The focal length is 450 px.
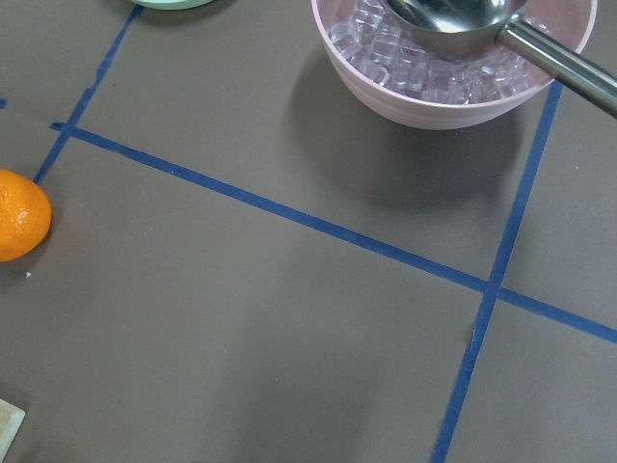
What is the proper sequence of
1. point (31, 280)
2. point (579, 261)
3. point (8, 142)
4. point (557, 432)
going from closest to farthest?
point (557, 432), point (579, 261), point (31, 280), point (8, 142)

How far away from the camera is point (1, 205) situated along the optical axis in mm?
349

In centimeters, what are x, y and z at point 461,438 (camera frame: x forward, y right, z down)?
(32.9, 11.2, 15.4)

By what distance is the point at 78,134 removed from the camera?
1.350ft

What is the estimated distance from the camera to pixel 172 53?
427 mm

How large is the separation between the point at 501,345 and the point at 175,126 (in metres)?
0.332

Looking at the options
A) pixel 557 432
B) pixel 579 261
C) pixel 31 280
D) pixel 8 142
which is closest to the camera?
pixel 557 432

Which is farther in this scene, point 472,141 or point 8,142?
point 8,142

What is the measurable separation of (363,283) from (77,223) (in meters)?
0.253

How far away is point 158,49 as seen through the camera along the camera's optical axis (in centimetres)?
42.8

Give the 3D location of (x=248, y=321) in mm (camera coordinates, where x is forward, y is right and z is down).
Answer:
(360, -50, 74)

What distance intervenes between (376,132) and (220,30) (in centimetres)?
18.4

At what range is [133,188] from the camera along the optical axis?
0.394 meters

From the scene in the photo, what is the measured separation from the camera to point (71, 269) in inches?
14.94

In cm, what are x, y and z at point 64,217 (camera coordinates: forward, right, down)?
(39.2, -21.6, -1.1)

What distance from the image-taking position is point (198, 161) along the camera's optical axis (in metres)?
0.397

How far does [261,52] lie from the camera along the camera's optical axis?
0.421 meters

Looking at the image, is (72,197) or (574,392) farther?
(72,197)

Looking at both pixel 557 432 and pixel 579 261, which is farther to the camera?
pixel 579 261

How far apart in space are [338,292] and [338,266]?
21 mm

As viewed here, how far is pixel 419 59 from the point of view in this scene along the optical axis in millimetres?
351

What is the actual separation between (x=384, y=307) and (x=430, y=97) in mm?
167

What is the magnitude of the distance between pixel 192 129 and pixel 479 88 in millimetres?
246
